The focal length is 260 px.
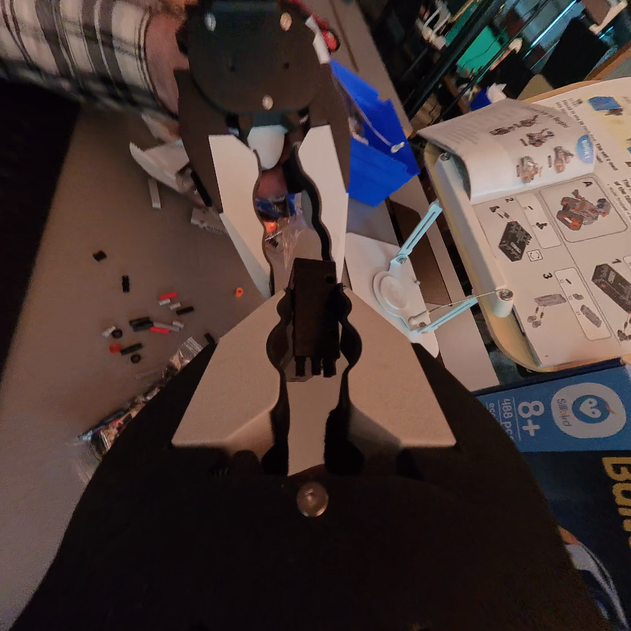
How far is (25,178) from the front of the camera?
23.0cm

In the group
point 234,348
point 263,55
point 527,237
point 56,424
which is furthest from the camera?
point 527,237

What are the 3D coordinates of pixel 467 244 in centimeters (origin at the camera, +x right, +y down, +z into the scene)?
(16.7, -7.8, 29.0)

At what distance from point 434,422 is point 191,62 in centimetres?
19.6

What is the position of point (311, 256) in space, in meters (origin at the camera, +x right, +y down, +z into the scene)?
(-0.006, -0.088, 0.395)

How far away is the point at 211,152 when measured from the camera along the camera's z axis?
0.487ft

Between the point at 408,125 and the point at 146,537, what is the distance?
3.169 ft

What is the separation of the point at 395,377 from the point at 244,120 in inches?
6.31

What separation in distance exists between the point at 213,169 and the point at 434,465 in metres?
0.170

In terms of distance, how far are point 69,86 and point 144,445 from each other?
335mm

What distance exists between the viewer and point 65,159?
269 mm

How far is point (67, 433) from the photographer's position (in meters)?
0.193

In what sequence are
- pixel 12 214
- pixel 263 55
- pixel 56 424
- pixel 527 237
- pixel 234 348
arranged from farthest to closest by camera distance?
pixel 527 237 → pixel 12 214 → pixel 56 424 → pixel 263 55 → pixel 234 348

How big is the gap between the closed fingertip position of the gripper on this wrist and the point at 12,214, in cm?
26.2

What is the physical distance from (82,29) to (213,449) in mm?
314

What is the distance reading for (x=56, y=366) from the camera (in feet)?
0.671

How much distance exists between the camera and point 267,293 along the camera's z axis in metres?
0.179

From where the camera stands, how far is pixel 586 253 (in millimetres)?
257

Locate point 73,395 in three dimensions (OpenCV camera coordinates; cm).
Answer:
(-18.5, 6.2, 20.3)

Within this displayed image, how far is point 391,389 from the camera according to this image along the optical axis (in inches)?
3.00

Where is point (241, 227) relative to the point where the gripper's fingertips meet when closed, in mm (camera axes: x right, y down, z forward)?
(-45, -38, 7)

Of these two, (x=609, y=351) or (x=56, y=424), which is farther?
(x=609, y=351)

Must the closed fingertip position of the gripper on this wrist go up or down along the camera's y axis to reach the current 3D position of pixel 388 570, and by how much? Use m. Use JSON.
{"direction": "down", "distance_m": 0.055}

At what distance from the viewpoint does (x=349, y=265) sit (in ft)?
1.398

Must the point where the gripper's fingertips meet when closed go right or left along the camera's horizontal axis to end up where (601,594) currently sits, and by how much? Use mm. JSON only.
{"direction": "right", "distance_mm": 172}

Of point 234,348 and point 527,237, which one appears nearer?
point 234,348

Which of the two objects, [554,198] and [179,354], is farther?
[554,198]
